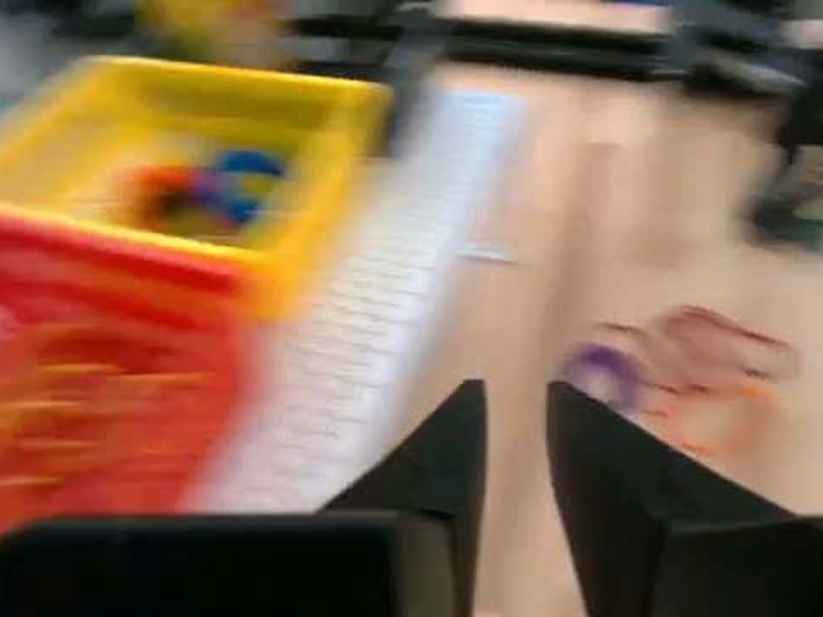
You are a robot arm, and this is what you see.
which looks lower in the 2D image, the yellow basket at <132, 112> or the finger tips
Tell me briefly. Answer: In the 2D image, the finger tips appear lower than the yellow basket at <132, 112>.
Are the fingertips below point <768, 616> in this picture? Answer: No.
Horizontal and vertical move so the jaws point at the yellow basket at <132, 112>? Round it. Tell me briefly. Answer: Slide 19 centimeters to the left and 6 centimeters up.
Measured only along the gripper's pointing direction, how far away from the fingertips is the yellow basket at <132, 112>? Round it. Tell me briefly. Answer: Approx. 21 centimeters.
